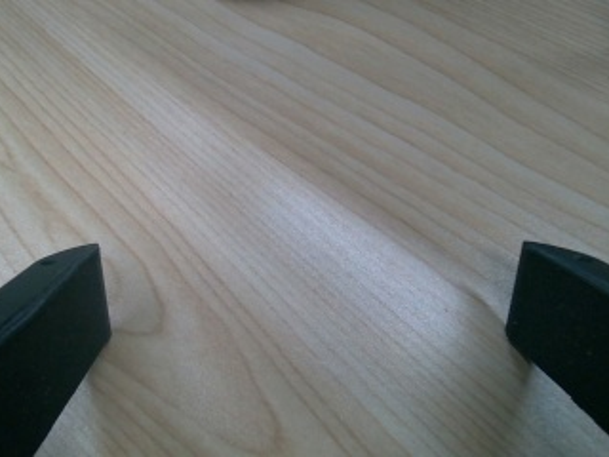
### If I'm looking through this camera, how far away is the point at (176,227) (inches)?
3.9 inches.

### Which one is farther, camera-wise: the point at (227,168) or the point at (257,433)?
The point at (227,168).

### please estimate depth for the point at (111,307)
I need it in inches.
3.5 inches.

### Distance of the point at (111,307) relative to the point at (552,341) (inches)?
3.4 inches.

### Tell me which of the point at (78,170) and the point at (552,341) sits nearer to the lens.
The point at (552,341).

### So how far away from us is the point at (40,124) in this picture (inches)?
4.4 inches.

